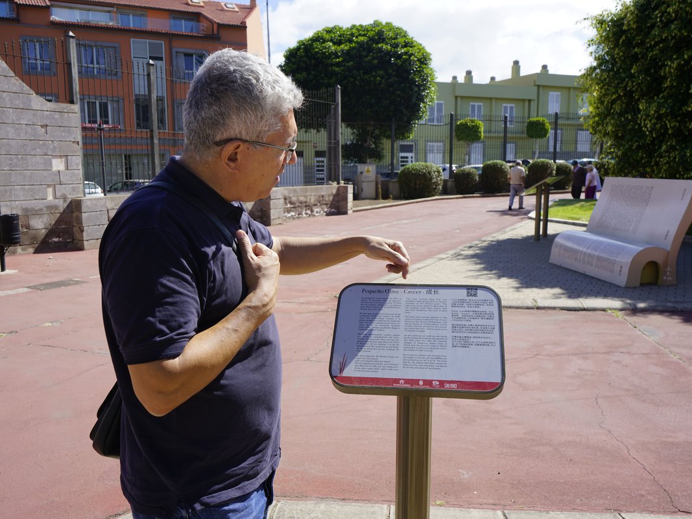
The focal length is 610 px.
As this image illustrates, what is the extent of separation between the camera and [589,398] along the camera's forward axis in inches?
180

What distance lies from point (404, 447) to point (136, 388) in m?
1.02

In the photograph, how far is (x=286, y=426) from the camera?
415 centimetres

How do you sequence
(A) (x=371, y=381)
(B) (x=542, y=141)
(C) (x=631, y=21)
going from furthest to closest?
(B) (x=542, y=141)
(C) (x=631, y=21)
(A) (x=371, y=381)

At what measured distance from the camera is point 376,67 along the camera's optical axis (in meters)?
33.7

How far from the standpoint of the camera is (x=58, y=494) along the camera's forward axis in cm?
325

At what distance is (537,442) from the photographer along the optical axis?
12.7 ft

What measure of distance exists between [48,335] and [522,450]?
189 inches

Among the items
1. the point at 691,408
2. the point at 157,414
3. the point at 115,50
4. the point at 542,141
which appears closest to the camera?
the point at 157,414

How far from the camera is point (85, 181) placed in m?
13.0

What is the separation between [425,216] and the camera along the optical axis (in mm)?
19489

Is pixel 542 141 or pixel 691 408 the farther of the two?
pixel 542 141

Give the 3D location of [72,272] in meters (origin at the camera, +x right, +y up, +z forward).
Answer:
(-4.37, -0.20, 9.71)

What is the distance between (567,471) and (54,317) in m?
5.75

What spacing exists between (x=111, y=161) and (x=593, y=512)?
1299cm

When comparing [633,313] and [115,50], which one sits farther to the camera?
[115,50]

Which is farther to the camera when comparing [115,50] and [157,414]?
[115,50]

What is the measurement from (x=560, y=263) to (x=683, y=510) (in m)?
7.06

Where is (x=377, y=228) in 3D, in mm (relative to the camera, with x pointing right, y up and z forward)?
(833, 844, 16403)

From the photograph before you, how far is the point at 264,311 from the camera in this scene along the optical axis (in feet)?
5.39

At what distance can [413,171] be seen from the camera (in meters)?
26.3

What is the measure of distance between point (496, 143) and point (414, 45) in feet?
27.3

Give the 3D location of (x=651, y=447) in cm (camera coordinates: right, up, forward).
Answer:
(187, -116, 378)
